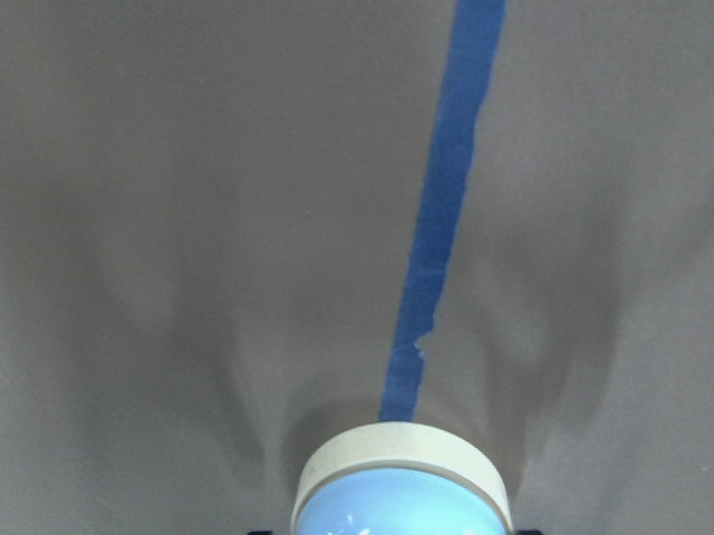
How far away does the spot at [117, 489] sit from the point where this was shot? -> 17.5cm
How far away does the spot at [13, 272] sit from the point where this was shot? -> 14.4cm
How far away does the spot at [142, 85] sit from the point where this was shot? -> 11.9cm
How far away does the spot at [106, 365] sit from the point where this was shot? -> 15.4cm
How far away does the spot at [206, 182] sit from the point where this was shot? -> 12.7cm
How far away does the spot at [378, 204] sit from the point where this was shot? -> 12.4cm
